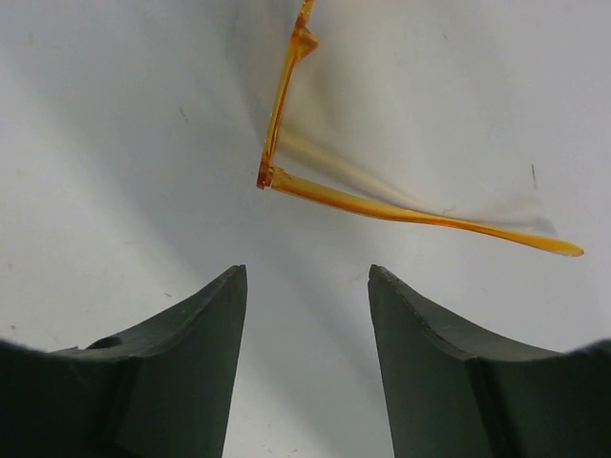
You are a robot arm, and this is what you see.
the spot at <151, 301> depth (from camera)	24.3 cm
farther from lens, the spot at <260, 390> or the spot at <456, 154>	The spot at <260, 390>
viewer distance to the spot at <144, 281>	23.7 cm
the spot at <336, 368> camera distance	23.6 cm
the spot at <366, 288> depth from viewpoint	21.1 cm
